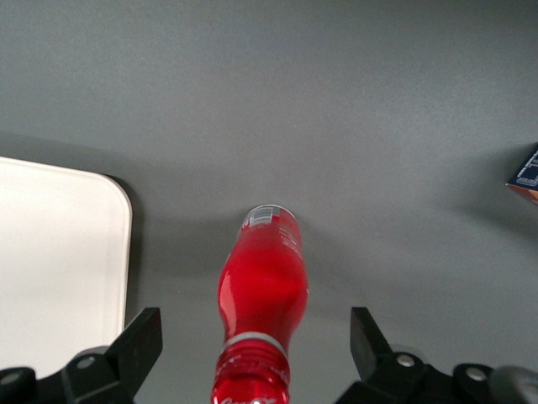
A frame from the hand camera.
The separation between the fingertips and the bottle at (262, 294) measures 1.1 centimeters.
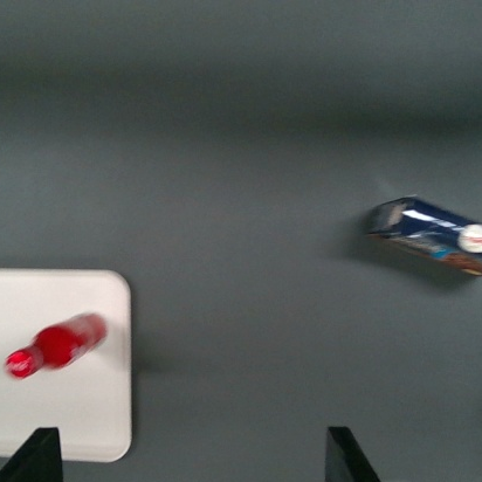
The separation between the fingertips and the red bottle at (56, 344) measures 37.8 centimeters.
